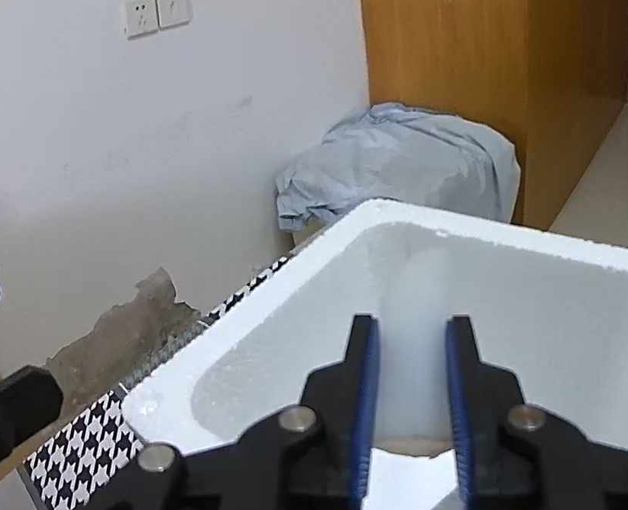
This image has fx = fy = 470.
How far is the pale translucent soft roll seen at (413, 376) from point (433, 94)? ~4.8 ft
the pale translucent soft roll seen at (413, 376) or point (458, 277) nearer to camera The pale translucent soft roll seen at (413, 376) is nearer the lens.
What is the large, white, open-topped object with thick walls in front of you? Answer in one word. Box
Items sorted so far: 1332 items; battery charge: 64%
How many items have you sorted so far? 1332 items
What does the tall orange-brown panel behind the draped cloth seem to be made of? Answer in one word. Wood
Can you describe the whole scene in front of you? My black gripper jaws with blue inner pads are over an open white foam box, with a pale, cloudy object between them. Behind it are a bluish-grey cloth draped over something, a wooden panel and a white wall with sockets and a damaged patch near the floor. A black-and-white houndstooth surface shows beside the box.
